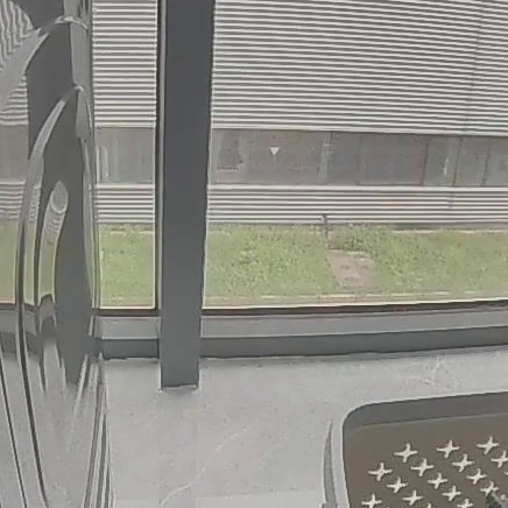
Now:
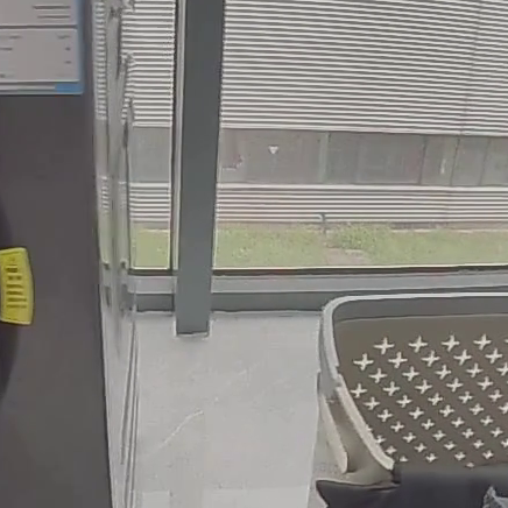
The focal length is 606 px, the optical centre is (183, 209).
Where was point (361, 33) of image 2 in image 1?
[373, 42]
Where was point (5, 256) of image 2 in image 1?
out of view
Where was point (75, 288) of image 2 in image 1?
out of view
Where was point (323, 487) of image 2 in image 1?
out of view
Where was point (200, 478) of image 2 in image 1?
out of view
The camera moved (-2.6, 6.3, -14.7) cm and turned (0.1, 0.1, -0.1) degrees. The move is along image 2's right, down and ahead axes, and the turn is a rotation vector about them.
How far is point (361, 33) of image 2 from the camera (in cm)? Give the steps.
Match in image 1: (373, 42)
Lens distortion: too large to triangulate
Depth by eye ≈ 109.5 cm
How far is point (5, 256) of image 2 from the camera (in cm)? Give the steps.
Match in image 1: out of view, so can't triangulate
Depth by eye ≈ 36.0 cm
